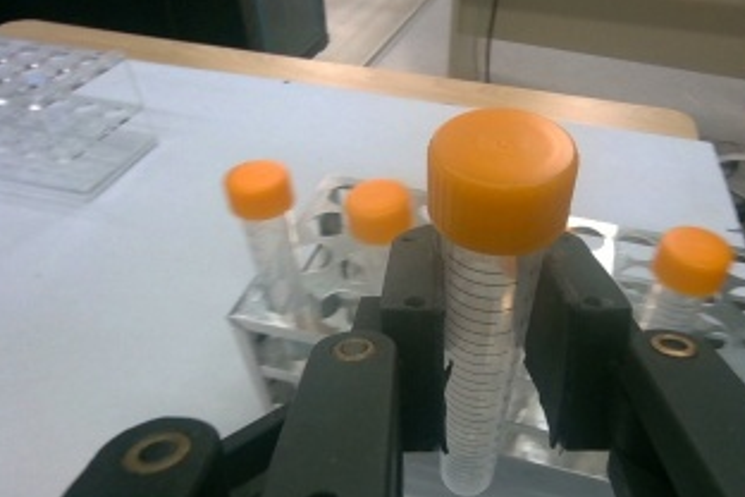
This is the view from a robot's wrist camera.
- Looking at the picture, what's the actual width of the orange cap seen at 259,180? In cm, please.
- 1.9 cm.
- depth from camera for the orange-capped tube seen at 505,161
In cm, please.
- 6.2 cm.
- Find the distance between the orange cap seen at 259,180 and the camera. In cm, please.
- 16.7 cm.
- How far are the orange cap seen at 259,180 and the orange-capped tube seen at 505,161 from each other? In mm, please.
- 125 mm.
